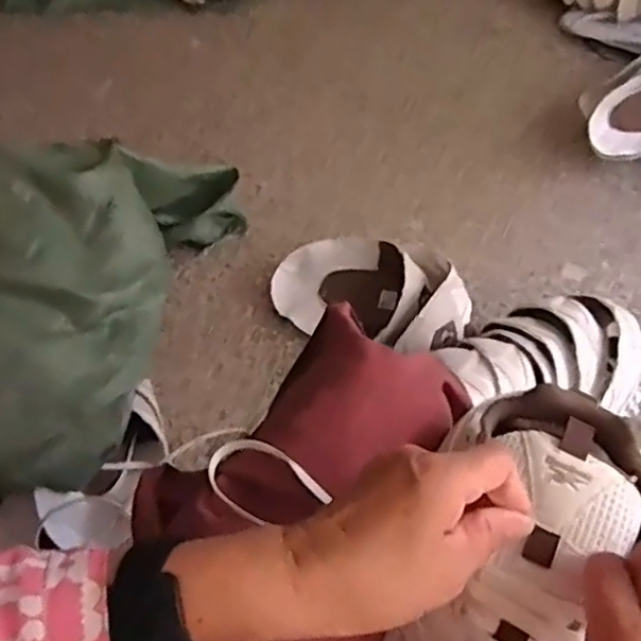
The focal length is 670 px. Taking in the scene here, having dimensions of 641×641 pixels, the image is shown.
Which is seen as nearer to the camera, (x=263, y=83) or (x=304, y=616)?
(x=304, y=616)

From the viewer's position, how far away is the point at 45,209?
865 millimetres

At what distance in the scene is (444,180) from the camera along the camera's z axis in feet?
3.842

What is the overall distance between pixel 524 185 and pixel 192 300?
1.970 feet

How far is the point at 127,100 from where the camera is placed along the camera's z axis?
4.202 feet

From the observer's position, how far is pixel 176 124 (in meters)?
1.256

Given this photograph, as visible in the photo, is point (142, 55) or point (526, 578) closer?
point (526, 578)

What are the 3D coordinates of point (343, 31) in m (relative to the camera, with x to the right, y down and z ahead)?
(0.049, -0.626, 1.431)

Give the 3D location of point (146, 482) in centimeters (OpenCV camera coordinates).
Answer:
(-12.4, 11.5, 48.4)

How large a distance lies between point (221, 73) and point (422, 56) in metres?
0.422

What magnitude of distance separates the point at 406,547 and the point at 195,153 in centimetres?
102.0

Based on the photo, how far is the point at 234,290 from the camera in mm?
1039

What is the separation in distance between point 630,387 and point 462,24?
0.933 m

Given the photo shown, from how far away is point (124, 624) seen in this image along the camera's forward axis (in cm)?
28.1

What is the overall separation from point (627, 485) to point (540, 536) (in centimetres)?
5.8

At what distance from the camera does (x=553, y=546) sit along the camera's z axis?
37.1 centimetres

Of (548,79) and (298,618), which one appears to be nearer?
(298,618)

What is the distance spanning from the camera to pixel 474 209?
1134 mm

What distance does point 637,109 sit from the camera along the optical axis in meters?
1.100

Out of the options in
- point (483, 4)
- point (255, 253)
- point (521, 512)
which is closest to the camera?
point (521, 512)

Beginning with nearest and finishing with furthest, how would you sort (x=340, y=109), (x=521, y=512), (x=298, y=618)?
1. (x=298, y=618)
2. (x=521, y=512)
3. (x=340, y=109)

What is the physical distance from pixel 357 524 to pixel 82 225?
2.338 feet

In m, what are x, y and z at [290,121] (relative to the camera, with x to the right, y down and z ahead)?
(-0.058, -0.379, 1.262)
